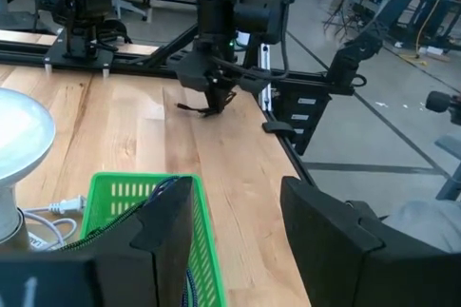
To line up with the green basket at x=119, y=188, the gripper must shift left.
Along where the gripper points, the separation between its tips and the green basket is 20 centimeters.
